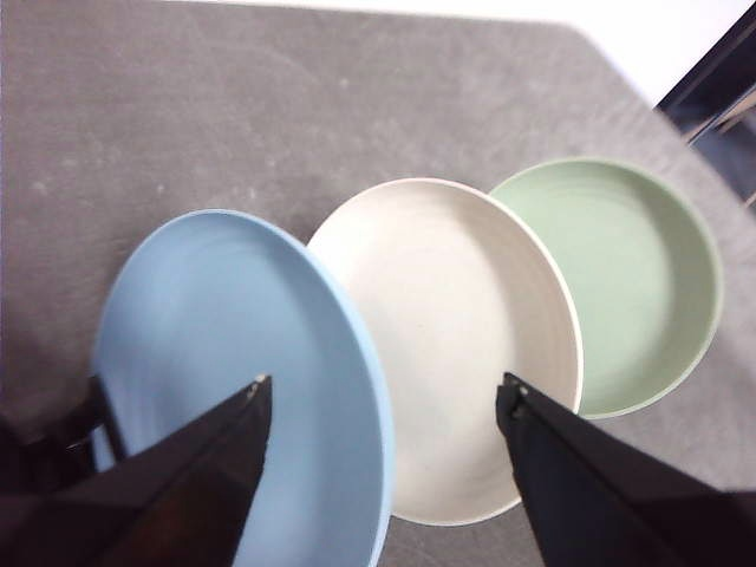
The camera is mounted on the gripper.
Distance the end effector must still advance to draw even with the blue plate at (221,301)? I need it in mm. Roughly 138 millimeters.
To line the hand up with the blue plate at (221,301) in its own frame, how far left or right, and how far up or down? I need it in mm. Left by 84 millimeters / down by 33 millimeters.
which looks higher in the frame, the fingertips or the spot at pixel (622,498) The fingertips.
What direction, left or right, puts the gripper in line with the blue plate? Left.
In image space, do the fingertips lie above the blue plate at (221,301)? No.
